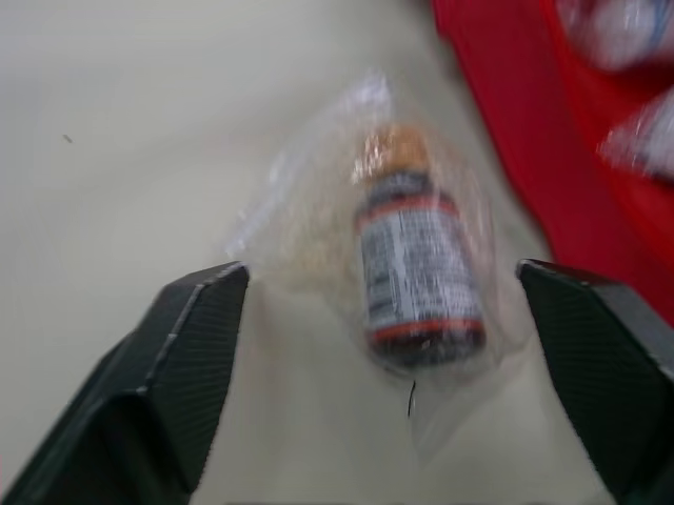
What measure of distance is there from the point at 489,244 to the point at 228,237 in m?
0.08

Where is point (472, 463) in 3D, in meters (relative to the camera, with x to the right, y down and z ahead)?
(0.030, 0.048, 0.092)

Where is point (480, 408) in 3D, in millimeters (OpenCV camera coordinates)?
(34, 38, 99)

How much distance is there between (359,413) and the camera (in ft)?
0.33

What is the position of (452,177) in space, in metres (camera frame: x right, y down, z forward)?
(0.036, -0.024, 0.130)

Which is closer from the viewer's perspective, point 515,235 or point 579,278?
point 579,278

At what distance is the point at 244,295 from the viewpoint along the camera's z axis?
0.11m

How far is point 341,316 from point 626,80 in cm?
13.2

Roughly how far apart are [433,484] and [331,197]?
0.262 feet

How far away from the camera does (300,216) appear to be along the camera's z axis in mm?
121

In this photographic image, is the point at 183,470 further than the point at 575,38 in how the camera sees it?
No

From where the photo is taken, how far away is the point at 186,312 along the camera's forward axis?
0.218ft

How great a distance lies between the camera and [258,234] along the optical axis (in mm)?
118

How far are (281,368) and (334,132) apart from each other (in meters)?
0.08

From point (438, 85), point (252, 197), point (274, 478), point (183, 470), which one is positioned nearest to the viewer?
point (183, 470)

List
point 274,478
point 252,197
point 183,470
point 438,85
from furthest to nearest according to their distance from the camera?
1. point 438,85
2. point 252,197
3. point 274,478
4. point 183,470

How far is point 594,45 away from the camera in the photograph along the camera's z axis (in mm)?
142

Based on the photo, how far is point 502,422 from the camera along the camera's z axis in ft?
0.32

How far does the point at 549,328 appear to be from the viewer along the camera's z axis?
0.281 ft

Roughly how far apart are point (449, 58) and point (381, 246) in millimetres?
95

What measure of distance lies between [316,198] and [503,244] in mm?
58

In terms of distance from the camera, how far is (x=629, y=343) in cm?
6.2
